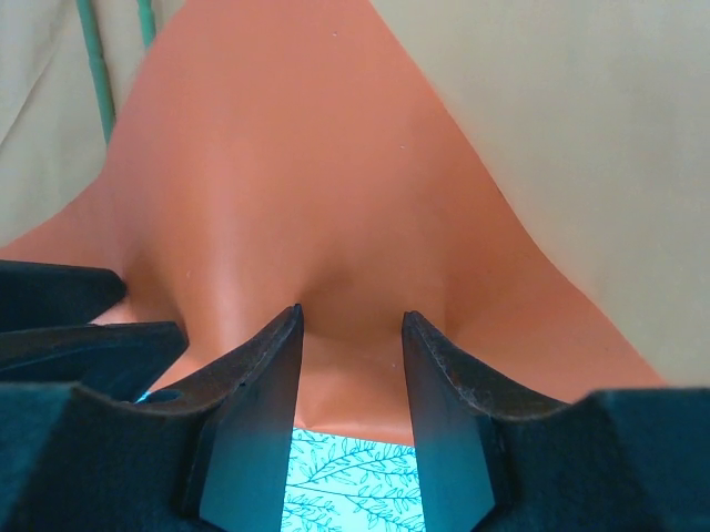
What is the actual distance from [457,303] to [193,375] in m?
0.087

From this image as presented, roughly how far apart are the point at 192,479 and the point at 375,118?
0.113 m

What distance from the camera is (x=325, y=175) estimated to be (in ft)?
0.475

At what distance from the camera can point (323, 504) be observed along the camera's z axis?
176mm

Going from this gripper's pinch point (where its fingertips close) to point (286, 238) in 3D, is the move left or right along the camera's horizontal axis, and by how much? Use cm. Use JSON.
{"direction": "left", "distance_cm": 2.3}

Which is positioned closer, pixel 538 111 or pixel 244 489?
pixel 244 489

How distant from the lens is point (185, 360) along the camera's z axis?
0.573 ft

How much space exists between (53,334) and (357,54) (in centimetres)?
12.0

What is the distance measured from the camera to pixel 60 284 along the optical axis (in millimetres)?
154

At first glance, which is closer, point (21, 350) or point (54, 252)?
point (21, 350)

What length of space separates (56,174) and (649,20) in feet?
0.692

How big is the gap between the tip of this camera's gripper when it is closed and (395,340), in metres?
0.017

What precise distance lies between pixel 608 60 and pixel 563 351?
0.087 meters

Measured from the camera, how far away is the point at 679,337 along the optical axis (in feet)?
0.428

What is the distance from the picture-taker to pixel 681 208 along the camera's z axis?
123 millimetres

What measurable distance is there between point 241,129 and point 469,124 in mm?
76

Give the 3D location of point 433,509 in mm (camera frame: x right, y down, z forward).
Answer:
(16, 52, 92)

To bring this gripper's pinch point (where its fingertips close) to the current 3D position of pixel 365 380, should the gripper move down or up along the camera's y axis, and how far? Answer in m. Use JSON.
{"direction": "down", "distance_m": 0.023}

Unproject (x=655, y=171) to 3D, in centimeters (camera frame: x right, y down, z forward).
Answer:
(8.5, -2.7, 12.3)

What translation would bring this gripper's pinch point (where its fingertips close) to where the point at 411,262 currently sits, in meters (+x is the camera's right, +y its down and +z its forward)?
(0.020, -0.020, -0.005)

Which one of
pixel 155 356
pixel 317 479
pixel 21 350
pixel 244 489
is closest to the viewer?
pixel 244 489

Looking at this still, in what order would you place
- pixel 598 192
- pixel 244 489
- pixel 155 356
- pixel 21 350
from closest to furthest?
pixel 244 489, pixel 21 350, pixel 598 192, pixel 155 356

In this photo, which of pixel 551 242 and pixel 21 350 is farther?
pixel 551 242

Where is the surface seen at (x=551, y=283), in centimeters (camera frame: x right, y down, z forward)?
(6.1, 0.6, 13.6)

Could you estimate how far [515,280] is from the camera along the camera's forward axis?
13.8 centimetres

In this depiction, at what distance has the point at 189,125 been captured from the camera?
0.504 ft

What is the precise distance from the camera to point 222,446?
0.061 meters
